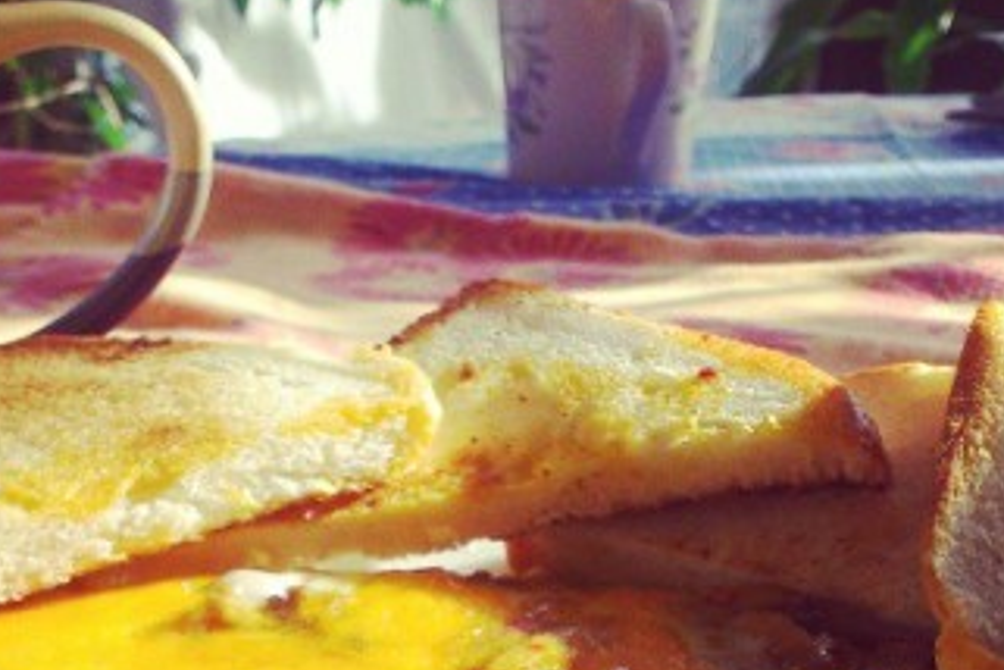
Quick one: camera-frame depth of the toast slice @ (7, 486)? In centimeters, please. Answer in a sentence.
From the lens, the toast slice @ (7, 486) is about 42.6 centimeters away.
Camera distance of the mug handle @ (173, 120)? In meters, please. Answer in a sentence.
From where the picture was taken, the mug handle @ (173, 120) is about 0.487 meters away.
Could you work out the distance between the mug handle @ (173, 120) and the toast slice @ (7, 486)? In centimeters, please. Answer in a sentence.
A string stretched from the mug handle @ (173, 120) to the toast slice @ (7, 486) would measure 9.2 centimeters.
